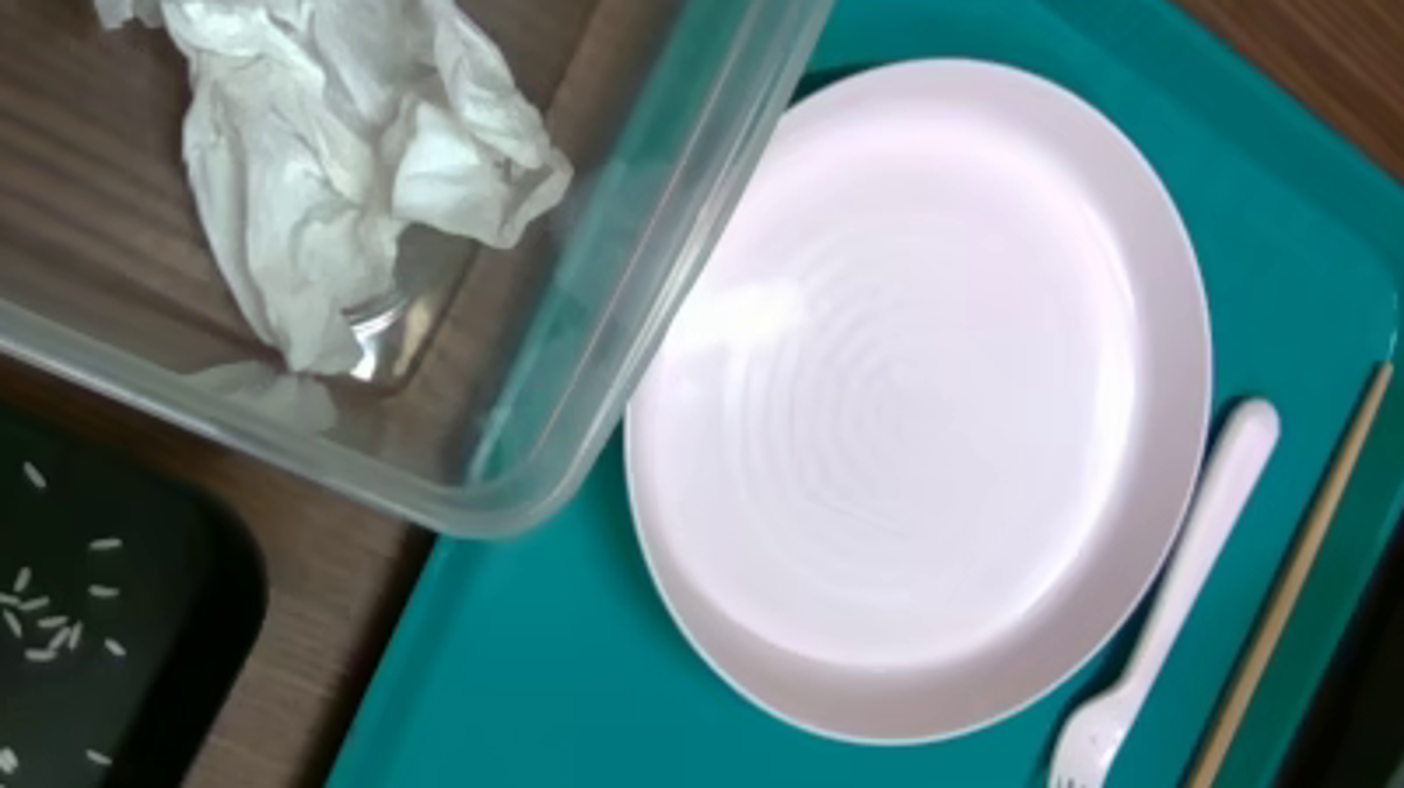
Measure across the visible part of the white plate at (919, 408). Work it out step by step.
Actual size ~ 18.8 cm
Edges: (772, 712), (1095, 111)
Apparent size = sqrt((1095 - 772)**2 + (712 - 111)**2) = 682 px
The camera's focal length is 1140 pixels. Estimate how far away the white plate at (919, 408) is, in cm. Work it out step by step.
Distance from the camera = focal length * actual size / apparent size = 1140 * 18.8 / 682 = 31.4 cm
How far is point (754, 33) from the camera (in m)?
0.199
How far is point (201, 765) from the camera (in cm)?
28.3
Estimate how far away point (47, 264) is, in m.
0.254
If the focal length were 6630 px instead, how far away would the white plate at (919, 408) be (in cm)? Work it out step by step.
Distance from the camera = focal length * actual size / apparent size = 6630 * 18.8 / 682 = 182.8 cm
